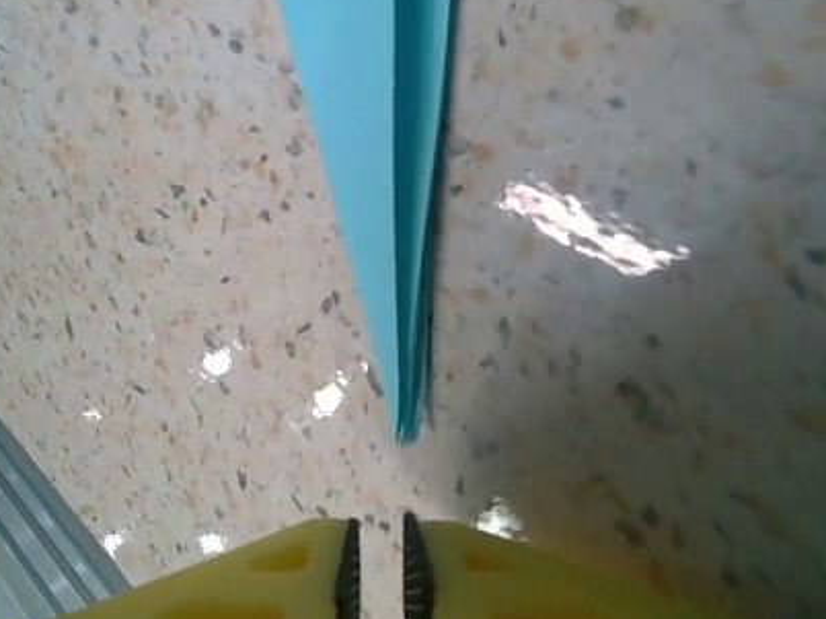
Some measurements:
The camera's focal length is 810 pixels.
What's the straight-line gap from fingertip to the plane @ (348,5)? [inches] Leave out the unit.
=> 2.5
